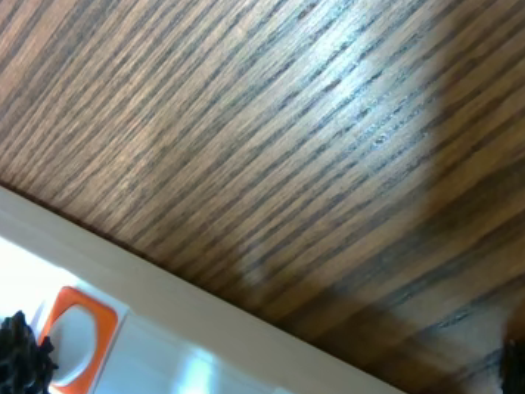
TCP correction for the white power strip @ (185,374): left: 21 millimeters, then down: 5 millimeters
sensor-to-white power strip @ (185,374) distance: 97 millimeters
